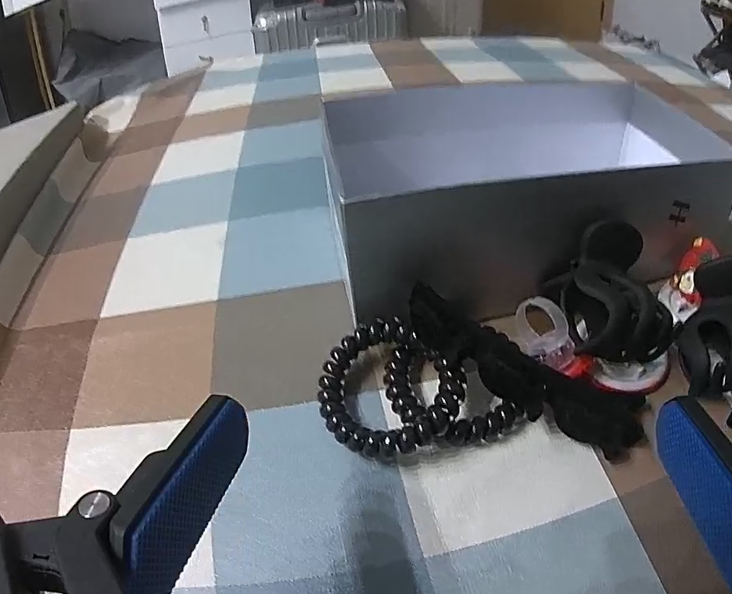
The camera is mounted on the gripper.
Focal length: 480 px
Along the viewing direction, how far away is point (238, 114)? Around 38.2 cm.
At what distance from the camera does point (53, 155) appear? The depth is 29.3 cm.
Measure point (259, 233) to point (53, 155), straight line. That's roughly 19.7 cm.
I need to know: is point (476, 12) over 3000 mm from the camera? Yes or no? no
